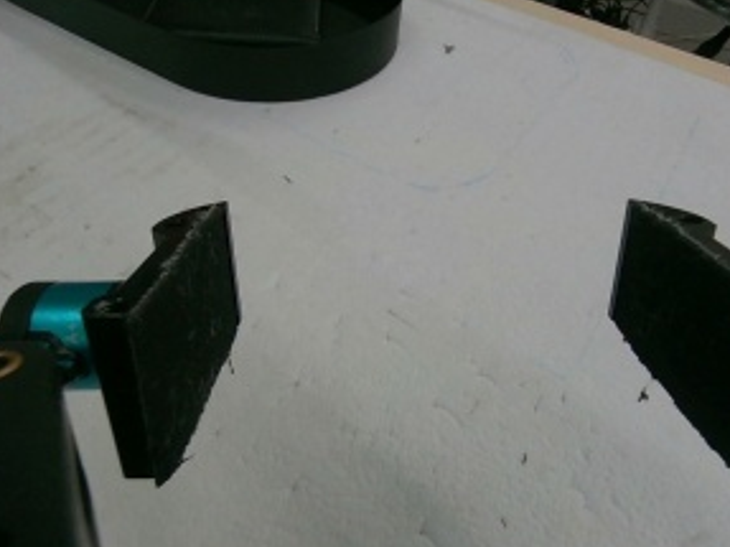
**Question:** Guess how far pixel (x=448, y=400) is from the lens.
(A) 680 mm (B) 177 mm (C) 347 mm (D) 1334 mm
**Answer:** B

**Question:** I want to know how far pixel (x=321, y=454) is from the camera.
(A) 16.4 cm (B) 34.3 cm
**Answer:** A

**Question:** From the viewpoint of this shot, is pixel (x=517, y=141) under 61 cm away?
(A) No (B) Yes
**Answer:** B

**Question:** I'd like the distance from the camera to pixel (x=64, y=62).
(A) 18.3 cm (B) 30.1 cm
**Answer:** B

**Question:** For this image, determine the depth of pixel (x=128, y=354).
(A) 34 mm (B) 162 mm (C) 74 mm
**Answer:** C

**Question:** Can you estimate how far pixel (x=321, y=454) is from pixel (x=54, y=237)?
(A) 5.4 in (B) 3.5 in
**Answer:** A

